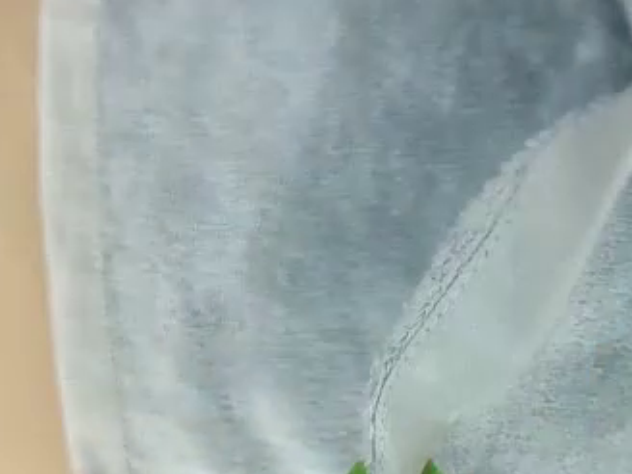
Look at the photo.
**Question:** Tell me the distance from the viewpoint to point (x=469, y=35).
**Answer:** Around 7.3 inches.

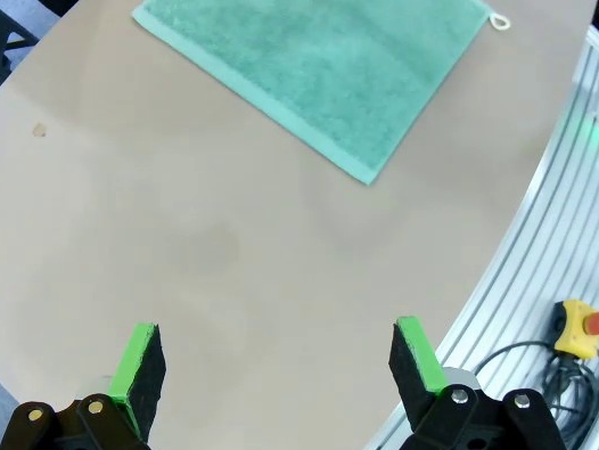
**Question:** Tell me the distance from the viewpoint to point (x=509, y=127).
**Answer:** Around 17.9 inches.

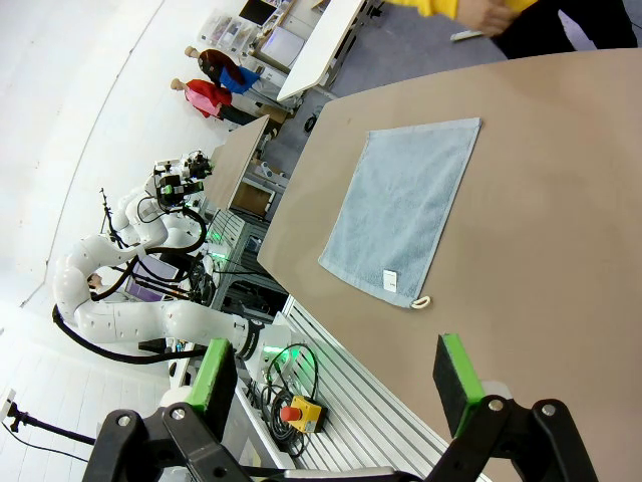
**Question:** Tell me the distance from the viewpoint to point (x=438, y=137).
**Answer:** Around 25.1 inches.

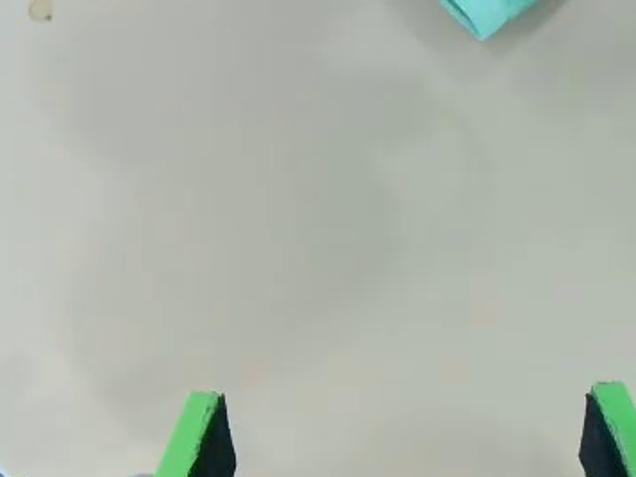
**Question:** Tell me the distance from the viewpoint to point (x=233, y=220).
**Answer:** Around 13.6 inches.

